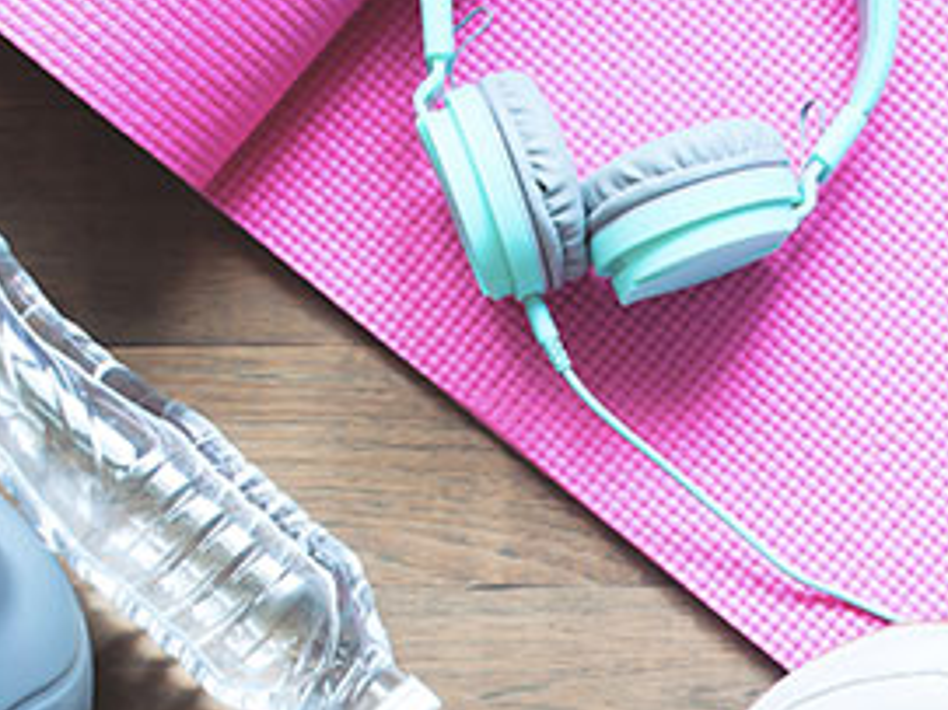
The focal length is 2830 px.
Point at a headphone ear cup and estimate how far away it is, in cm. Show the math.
Position in the image: (508, 187)
Endpoints: (474, 82), (543, 292)
Size in pixels = √((543 - 474)² + (292 - 82)²) = 221 px
Real size ≈ 6.7 cm
Depth = focal length × real size / size in pixels = 2830 × 6.7 / 221 = 85.8 cm
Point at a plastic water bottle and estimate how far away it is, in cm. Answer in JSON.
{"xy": [120, 484], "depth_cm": 88.7}
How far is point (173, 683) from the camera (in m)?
0.890
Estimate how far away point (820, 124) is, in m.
0.898
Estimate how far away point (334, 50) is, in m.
0.896
